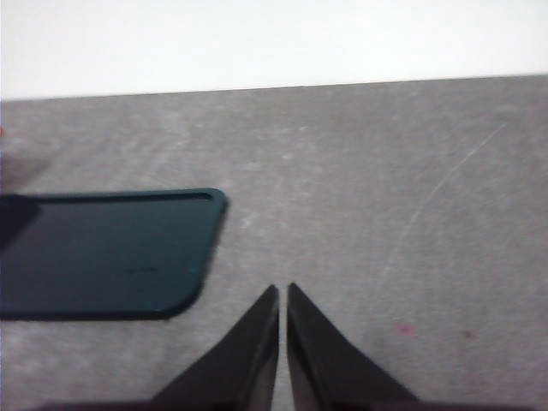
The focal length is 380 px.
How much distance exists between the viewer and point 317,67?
25.91 inches

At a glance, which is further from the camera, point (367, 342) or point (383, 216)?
point (383, 216)

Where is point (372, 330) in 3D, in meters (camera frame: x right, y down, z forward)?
(0.058, 0.080, 0.247)

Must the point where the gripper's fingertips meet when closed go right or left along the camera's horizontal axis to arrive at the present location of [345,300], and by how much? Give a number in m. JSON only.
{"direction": "right", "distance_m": 0.044}

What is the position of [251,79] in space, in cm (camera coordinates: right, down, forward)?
(-5.2, -22.0, 67.9)

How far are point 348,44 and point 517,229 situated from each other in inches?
17.08

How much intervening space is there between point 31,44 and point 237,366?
80.6 cm

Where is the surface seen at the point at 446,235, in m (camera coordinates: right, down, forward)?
(0.135, 0.026, 0.317)

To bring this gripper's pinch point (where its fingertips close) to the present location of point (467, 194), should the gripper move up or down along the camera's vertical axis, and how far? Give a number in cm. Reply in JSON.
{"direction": "up", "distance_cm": 3.9}

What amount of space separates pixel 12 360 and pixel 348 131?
0.42 m

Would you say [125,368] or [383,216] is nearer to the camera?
[125,368]

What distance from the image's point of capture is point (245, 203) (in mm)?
382

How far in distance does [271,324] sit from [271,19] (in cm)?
62.4

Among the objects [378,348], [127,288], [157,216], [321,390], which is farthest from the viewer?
[157,216]

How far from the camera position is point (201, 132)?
0.54 m

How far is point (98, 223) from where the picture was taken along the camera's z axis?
14.45 inches

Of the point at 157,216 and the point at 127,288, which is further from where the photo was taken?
the point at 157,216

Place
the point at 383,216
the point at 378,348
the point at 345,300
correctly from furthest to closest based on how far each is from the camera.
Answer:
the point at 383,216 > the point at 345,300 > the point at 378,348

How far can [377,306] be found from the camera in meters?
0.26

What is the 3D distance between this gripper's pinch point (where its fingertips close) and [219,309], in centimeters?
16.1

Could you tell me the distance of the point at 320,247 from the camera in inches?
12.50

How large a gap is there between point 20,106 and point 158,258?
58.1cm

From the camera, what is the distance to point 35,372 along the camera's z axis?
241 mm

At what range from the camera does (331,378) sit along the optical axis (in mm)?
72

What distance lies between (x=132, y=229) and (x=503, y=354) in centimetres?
30.3

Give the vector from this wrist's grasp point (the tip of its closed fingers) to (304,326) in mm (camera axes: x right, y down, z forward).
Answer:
(5, 0, -30)

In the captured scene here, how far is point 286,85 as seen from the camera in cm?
67.9
